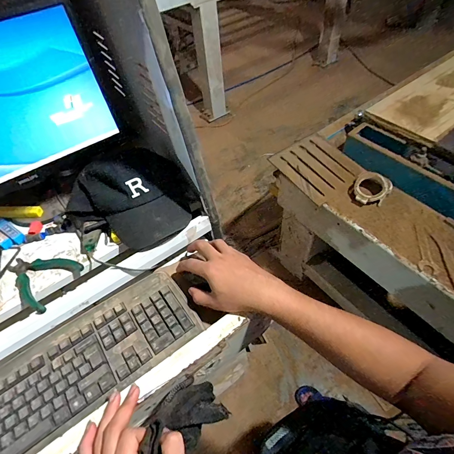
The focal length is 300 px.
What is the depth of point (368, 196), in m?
1.10
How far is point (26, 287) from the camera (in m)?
0.51
